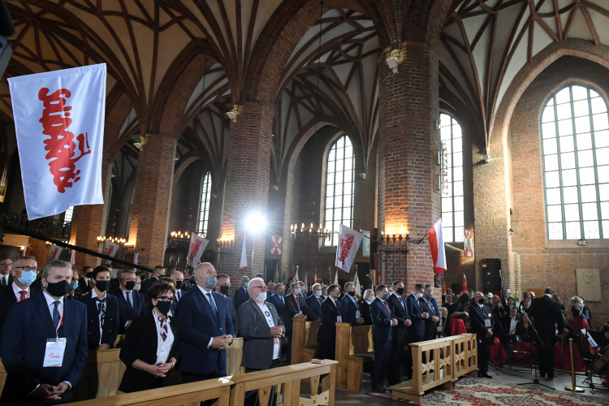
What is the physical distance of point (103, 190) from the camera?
1805 centimetres

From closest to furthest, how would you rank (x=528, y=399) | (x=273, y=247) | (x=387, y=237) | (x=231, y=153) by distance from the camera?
(x=528, y=399) < (x=387, y=237) < (x=231, y=153) < (x=273, y=247)

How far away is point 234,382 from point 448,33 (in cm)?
1392

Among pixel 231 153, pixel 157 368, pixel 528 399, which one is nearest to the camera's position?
pixel 157 368

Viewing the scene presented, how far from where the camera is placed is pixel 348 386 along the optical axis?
5812mm

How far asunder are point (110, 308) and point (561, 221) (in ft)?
48.7

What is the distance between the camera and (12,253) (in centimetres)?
2039

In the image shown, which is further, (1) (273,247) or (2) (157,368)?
(1) (273,247)

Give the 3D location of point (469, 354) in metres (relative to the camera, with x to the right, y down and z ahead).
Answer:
(2.84, 2.60, 6.85)

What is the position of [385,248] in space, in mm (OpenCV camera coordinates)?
(1587, 885, 7836)

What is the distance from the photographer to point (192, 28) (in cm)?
1293

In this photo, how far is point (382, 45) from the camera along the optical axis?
29.3 feet

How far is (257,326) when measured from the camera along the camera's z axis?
372 centimetres

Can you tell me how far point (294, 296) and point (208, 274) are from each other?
487cm

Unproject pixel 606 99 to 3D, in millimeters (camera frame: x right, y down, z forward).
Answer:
(10340, -3549, 13672)

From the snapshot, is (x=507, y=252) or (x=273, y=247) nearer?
(x=507, y=252)

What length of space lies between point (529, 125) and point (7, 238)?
24.8 metres

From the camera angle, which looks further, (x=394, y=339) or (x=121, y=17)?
(x=121, y=17)

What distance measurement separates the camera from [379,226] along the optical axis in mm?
8344

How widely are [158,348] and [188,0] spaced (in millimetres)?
11671

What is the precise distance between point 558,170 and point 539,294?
4492 mm

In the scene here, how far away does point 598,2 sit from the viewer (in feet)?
39.8

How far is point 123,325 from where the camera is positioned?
15.0 ft
